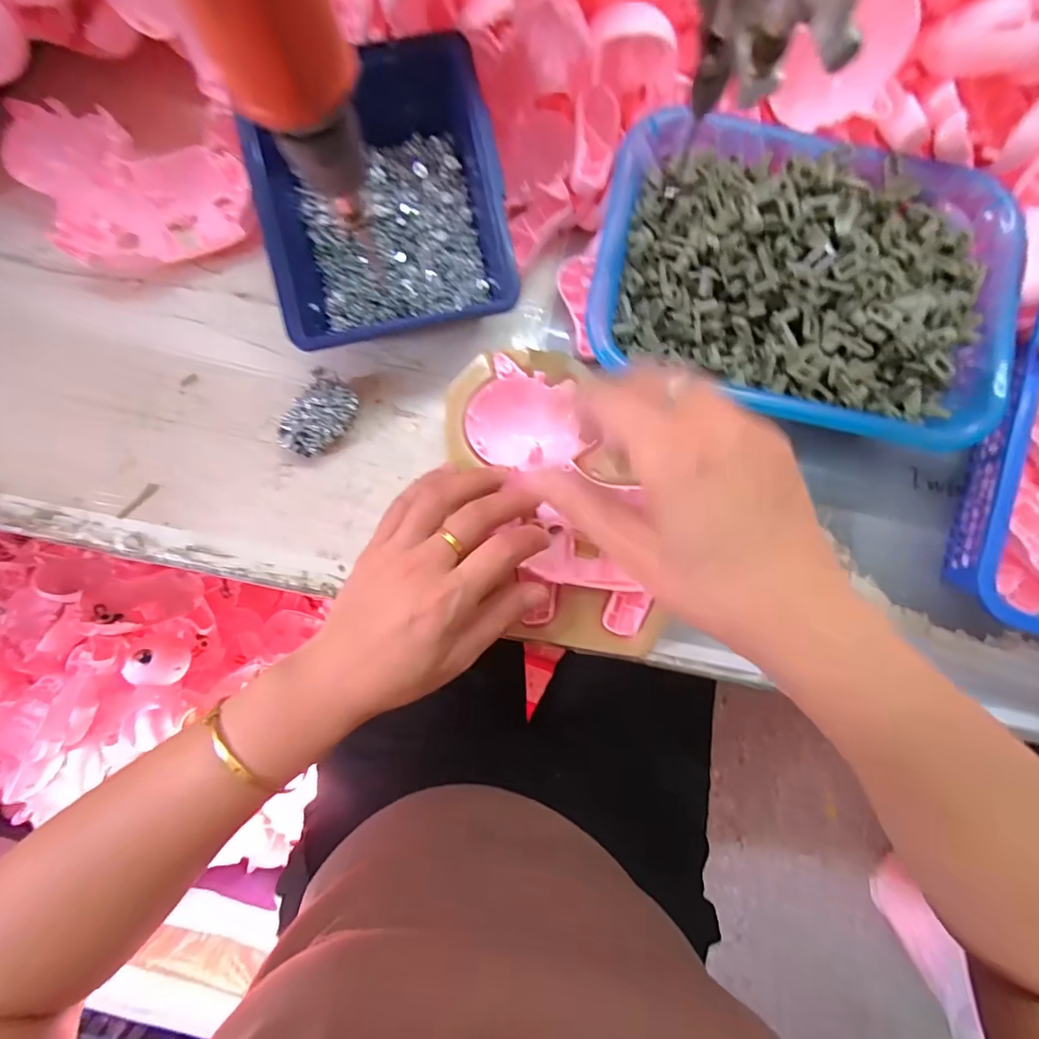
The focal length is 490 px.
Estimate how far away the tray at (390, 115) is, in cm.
31.1
